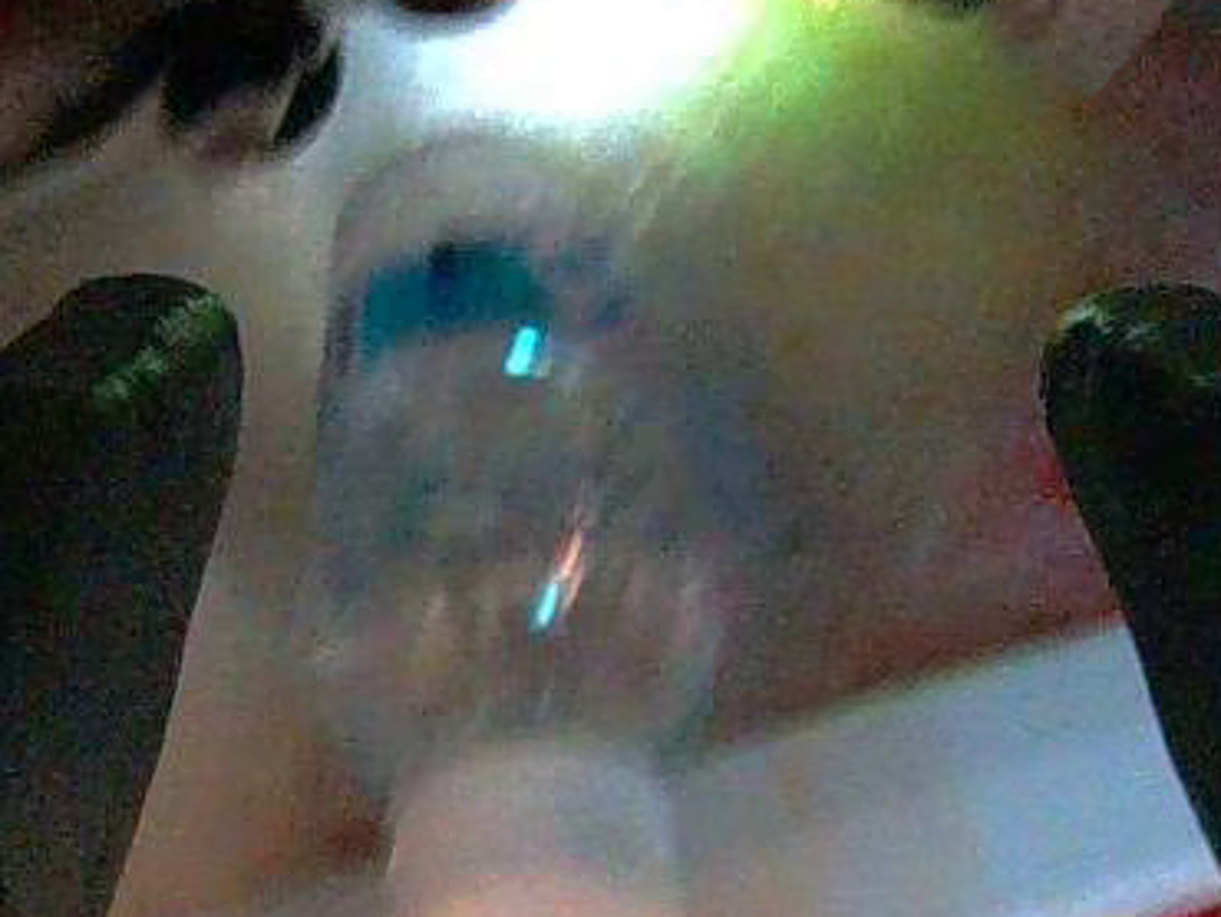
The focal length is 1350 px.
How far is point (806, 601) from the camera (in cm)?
19.3
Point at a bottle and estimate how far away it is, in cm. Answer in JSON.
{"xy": [476, 374], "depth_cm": 17.4}
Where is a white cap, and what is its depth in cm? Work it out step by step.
Location: (536, 862)
Edges: (394, 901), (674, 883)
Span in pixels = √((674 - 394)² + (901 - 883)²) = 281 px
Real span ≈ 2.6 cm
Distance = focal length · real span / span in pixels = 1350 · 2.6 / 281 = 12.5 cm
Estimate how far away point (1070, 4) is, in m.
0.312
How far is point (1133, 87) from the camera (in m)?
0.300
